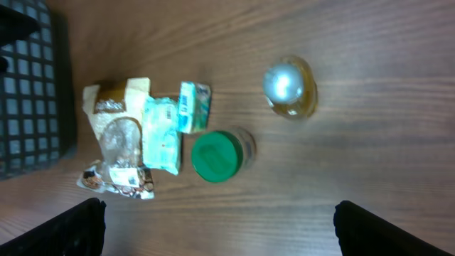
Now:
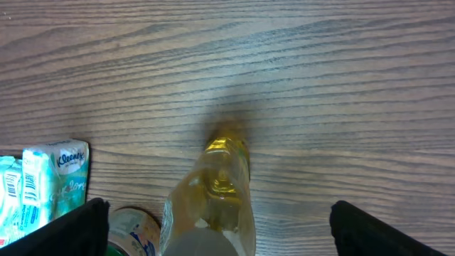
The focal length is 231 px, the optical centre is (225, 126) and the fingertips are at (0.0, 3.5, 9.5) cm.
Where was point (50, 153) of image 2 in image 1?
[195, 84]
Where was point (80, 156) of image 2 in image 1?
[206, 92]
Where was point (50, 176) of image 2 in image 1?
[194, 97]
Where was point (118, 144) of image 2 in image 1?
[228, 86]
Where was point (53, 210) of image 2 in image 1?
[193, 121]
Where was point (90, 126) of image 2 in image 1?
[211, 76]
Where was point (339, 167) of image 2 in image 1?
[391, 91]
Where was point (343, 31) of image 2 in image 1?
out of view
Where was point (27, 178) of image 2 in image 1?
[183, 98]
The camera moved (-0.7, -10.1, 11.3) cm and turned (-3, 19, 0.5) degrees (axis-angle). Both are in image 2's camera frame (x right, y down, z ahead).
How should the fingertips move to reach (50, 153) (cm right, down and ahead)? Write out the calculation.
Same point in image 1: (195, 84)
Lens distortion: small
With the camera's turn undone = (195, 84) rotated by (3, -19, -0.5) degrees = (109, 67)
Parallax in y = 67 - 153 = -86 px
Pixels from centre = 67 - 126 = -59 px
Depth = (focal length × move down - pixels from centre × move ahead) / parallax = (231 × (-10.1) - (-59) × 11.3) / (-86) = (-2333.1 - (-666.7)) / (-86) = -1666.4 / (-86) = 19.4 cm
Right of the camera ≈ -14.9 cm
Down from the camera ≈ 2.3 cm
From the fingertips = (right, down, depth) - fingertips = (-14.9, 2.3, 19.4) - (0.0, 3.5, 9.5) = (-14.9, -1.2, 9.9) cm
Would the fingertips close on that exact spot? no
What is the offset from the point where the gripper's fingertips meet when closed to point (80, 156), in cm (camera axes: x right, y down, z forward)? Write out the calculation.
Same point in image 1: (206, 92)
Lens distortion: small
With the camera's turn undone = (206, 92) rotated by (3, -19, -0.5) degrees = (123, 76)
Parallax in y = 76 - 156 = -80 px
Pixels from centre = 76 - 126 = -50 px
Depth = (focal length × move down - pixels from centre × move ahead) / parallax = (231 × (-10.1) - (-50) × 11.3) / (-80) = (-2333.1 - (-565)) / (-80) = -1768.1 / (-80) = 22.1 cm
Right of the camera = (x - centre x) × depth / focal length = (80 - 225) × 22.1 / 231 = -13.9 cm
Down from the camera = (y - centre y) × depth / focal length = (156 - 126) × 22.1 / 231 = 2.9 cm
From the fingertips = (right, down, depth) - fingertips = (-13.9, 2.9, 22.1) - (0.0, 3.5, 9.5) = (-13.9, -0.6, 12.6) cm
Would the fingertips close on that exact spot? no
